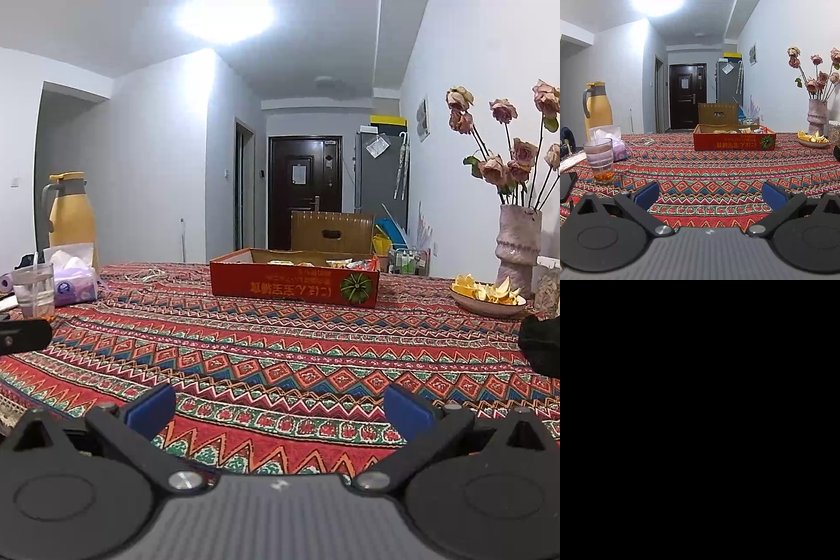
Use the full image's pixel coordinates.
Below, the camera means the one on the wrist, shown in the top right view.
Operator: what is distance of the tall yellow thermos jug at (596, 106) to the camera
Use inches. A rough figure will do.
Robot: 23 in
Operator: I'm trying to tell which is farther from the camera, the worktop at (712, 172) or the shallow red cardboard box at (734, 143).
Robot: the shallow red cardboard box
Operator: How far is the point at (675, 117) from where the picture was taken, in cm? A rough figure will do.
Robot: 513 cm
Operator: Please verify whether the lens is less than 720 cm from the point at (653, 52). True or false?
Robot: true
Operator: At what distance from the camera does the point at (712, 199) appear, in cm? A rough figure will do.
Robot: 31 cm
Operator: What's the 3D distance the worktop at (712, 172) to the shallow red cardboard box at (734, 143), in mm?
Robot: 217 mm
